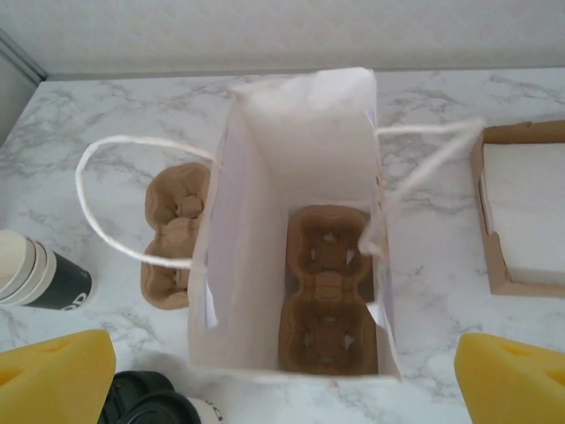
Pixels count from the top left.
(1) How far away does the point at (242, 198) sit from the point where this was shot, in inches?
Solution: 11.4 inches
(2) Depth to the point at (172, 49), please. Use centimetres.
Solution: 68.0 centimetres
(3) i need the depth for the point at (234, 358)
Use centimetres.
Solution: 25.1 centimetres
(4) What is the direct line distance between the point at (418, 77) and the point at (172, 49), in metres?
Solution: 0.466 metres
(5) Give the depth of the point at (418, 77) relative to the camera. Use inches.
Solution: 22.7 inches
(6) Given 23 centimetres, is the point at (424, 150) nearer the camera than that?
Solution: No
